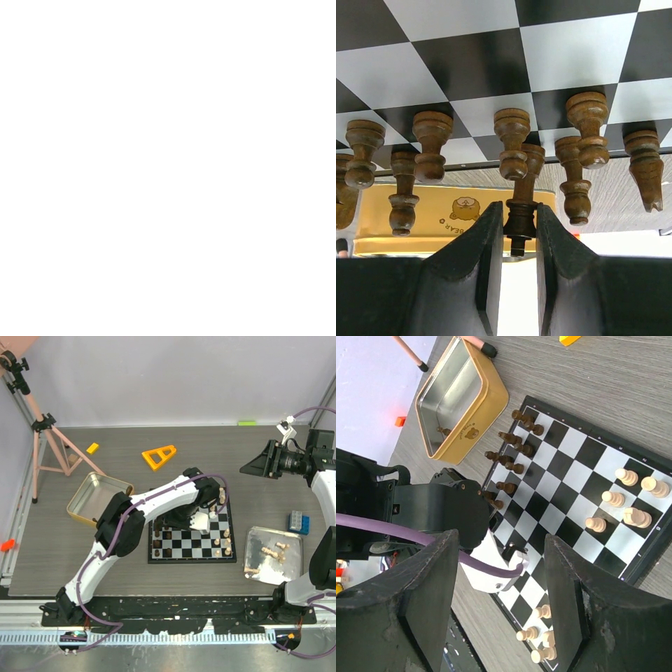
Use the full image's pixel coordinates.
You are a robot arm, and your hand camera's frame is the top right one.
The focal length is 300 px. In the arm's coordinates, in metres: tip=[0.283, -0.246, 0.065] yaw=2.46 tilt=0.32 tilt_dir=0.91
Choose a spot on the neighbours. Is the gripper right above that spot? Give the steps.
Neighbours: at (576, 189)
Spot straight below the gripper: (516, 145)
Offset right in the image ≈ 0.029 m
Offset up in the image ≈ 0.011 m (measured in the arm's xy plane; from this camera angle, the point appears below the landing spot)
Image right, in the arm's axes = (cos(yaw), sin(yaw)) = (cos(2.46), sin(2.46)) = (-0.777, 0.630)
Image up, in the arm's axes = (-sin(yaw), cos(yaw)) = (-0.630, -0.777)
Move = offset right * image right + offset up * image up = 0.029 * (-0.777, 0.630) + 0.011 * (-0.630, -0.777) = (-0.029, 0.010) m
Target = tip + move = (0.283, -0.246) + (-0.029, 0.010) = (0.254, -0.236) m
Length of the move = sqrt((-0.029)^2 + 0.010^2) = 0.031 m
Lined up (within 0.02 m)? 0.031 >= 0.02, so no
